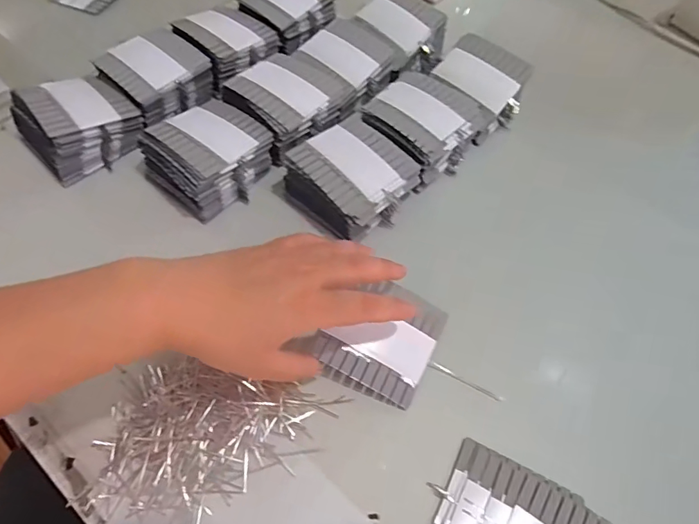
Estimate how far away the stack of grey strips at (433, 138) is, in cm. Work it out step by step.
Edges: (385, 87), (455, 173)
Actual span: about 10.5 cm
Span in the image = sqrt((455 - 385)^2 + (173 - 87)^2) = 111 px
Focal length: about 470 px
Depth = focal length * actual span / span in the image = 470 * 10.5 / 111 = 44.5 cm
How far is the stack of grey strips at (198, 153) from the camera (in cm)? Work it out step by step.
Edges: (152, 125), (247, 202)
Actual span: about 10.9 cm
Span in the image = sqrt((247 - 152)^2 + (202 - 125)^2) = 122 px
Depth = focal length * actual span / span in the image = 470 * 10.9 / 122 = 42.0 cm
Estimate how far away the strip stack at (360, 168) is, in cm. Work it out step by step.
Edges: (299, 144), (390, 223)
Actual span: about 10.6 cm
Span in the image = sqrt((390 - 299)^2 + (223 - 144)^2) = 121 px
Depth = focal length * actual span / span in the image = 470 * 10.6 / 121 = 41.2 cm
